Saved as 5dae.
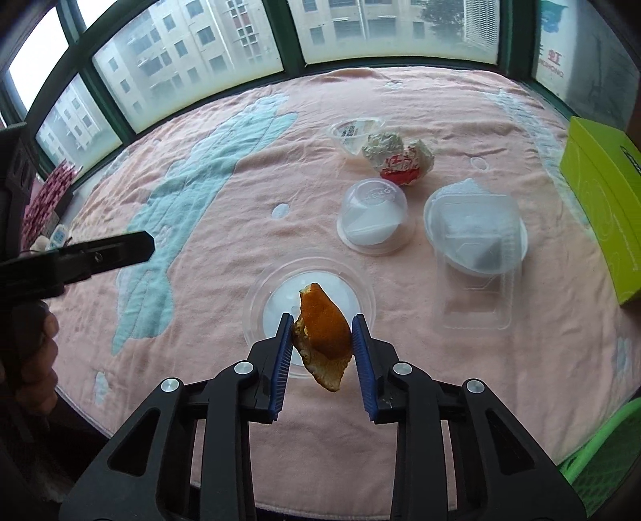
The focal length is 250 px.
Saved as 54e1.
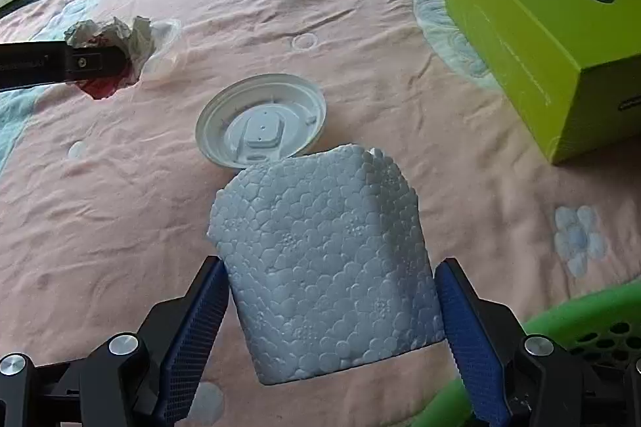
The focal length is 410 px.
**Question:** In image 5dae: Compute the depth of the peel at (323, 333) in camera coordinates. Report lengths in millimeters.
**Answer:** 113 millimeters

